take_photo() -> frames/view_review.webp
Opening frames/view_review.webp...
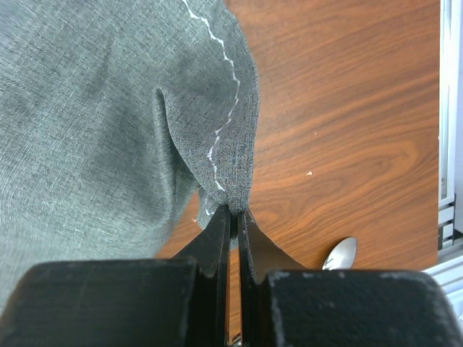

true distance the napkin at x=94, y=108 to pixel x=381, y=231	34 cm
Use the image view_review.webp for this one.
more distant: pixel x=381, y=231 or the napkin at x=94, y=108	pixel x=381, y=231
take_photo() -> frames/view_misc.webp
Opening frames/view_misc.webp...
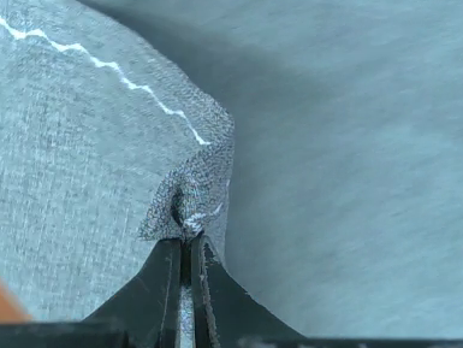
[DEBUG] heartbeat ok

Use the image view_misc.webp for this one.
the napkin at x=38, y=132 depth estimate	23 cm
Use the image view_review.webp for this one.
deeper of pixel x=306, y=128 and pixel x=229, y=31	pixel x=306, y=128
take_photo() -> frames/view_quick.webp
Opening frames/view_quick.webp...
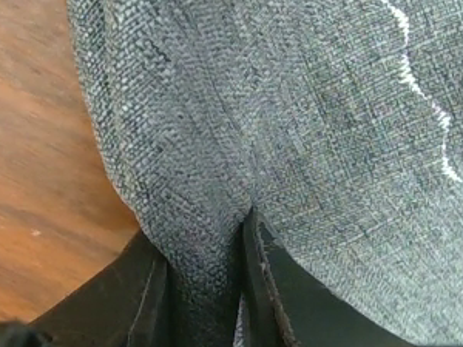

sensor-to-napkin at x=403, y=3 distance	12 cm
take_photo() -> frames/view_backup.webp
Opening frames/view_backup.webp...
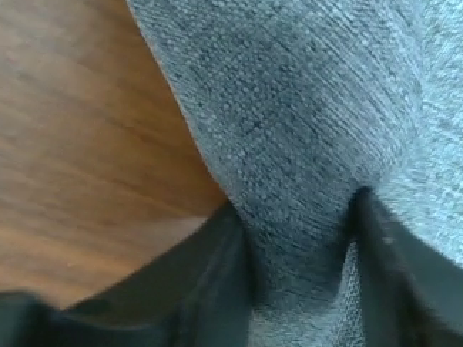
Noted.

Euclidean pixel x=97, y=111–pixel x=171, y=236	4 cm
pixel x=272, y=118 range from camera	12 cm
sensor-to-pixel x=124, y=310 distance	8 cm
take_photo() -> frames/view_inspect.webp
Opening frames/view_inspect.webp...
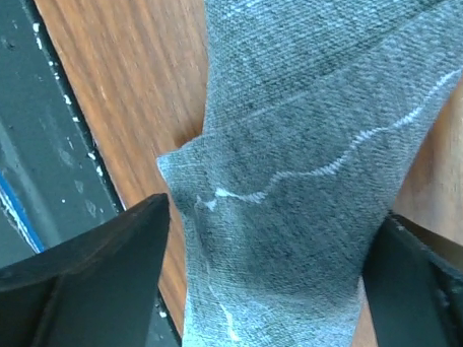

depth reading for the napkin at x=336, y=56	10 cm
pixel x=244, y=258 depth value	13 cm
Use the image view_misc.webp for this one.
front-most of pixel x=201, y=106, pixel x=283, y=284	pixel x=201, y=106
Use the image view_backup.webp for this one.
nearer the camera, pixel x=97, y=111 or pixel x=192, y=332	pixel x=192, y=332
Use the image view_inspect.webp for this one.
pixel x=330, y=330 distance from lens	14 cm
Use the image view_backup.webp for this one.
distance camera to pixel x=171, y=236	16 cm
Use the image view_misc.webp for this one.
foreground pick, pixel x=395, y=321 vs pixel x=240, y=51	pixel x=240, y=51
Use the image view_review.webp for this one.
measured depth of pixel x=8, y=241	26 cm
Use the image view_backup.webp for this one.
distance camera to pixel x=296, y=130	12 cm
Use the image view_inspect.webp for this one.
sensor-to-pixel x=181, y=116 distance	16 cm
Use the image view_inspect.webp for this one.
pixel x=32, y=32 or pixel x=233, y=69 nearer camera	pixel x=233, y=69
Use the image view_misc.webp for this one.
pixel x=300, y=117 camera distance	21 cm
